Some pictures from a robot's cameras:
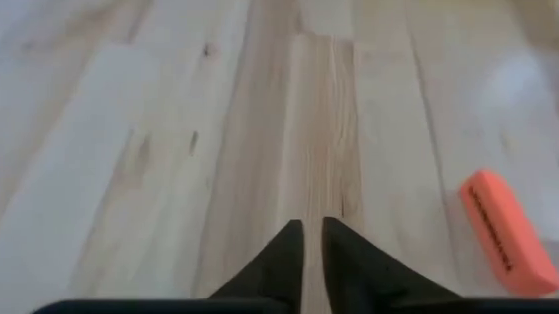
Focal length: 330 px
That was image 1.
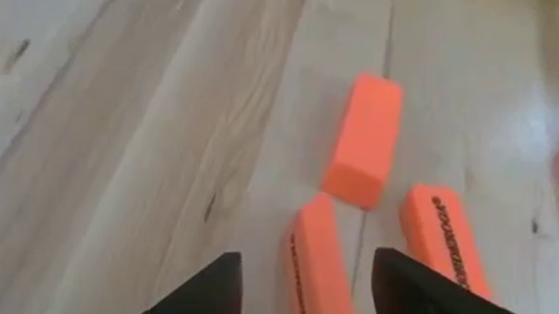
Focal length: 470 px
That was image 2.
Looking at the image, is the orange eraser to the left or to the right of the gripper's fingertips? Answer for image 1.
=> right
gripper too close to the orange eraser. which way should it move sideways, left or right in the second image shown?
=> left
